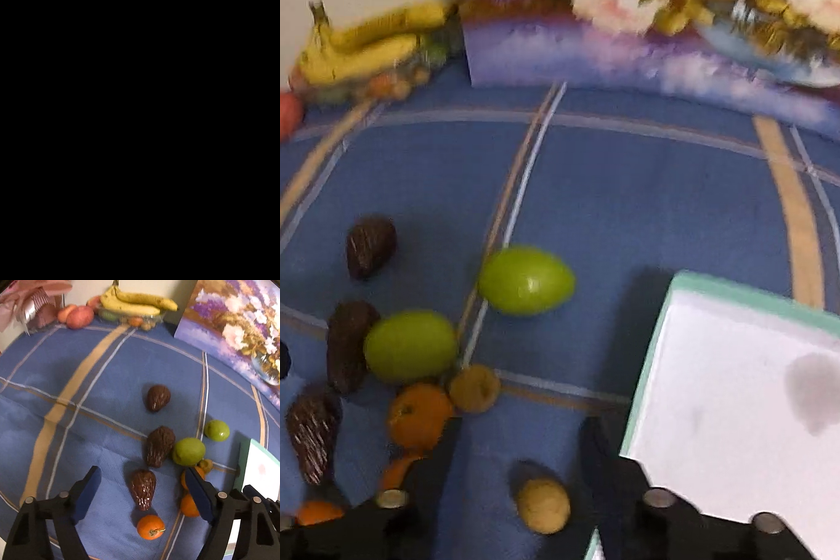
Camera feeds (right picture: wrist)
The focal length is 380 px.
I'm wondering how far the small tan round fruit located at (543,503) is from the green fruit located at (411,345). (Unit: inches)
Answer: About 3.9 in
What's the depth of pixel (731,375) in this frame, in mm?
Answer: About 187 mm
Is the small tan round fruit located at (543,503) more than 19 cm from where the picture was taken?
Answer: No
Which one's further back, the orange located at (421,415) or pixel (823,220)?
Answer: Pixel (823,220)
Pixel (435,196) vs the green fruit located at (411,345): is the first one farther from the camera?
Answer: Yes
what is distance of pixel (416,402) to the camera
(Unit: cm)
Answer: About 16.4 cm
